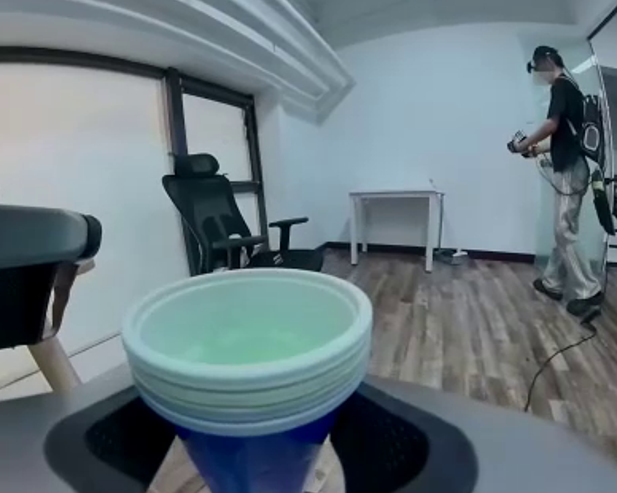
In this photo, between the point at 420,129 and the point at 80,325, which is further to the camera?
the point at 420,129

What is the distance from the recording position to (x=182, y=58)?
3.888 ft

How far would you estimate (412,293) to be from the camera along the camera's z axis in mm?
1839

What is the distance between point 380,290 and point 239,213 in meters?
1.241

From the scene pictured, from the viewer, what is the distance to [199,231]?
43.25 inches

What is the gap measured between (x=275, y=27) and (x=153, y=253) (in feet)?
6.046

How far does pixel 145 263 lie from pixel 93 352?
0.632m

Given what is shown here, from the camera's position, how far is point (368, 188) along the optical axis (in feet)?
9.374

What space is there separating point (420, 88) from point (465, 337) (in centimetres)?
246.2

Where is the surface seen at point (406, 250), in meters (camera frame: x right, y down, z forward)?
(1.166, 0.045, 2.877)

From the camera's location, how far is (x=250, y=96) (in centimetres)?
203.7

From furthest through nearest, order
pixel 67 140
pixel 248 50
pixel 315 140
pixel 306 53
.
1. pixel 315 140
2. pixel 306 53
3. pixel 248 50
4. pixel 67 140

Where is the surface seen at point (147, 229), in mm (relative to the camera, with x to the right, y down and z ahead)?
(-1017, -113, 1304)

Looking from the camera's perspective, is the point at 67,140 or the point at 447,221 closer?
the point at 67,140

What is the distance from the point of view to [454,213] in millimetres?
2539

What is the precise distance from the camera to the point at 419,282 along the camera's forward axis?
6.702 ft

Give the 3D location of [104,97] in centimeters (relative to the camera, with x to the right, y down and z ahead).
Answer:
(-113.6, -89.9, 94.7)

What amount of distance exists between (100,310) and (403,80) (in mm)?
3432

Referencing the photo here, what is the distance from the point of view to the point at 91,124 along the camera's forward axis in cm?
91.2

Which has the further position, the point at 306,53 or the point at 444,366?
the point at 306,53

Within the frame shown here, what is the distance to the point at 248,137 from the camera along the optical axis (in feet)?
6.986

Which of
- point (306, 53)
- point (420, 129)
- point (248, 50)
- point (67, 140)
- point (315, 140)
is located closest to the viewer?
point (67, 140)

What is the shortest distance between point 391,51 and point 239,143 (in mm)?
2063
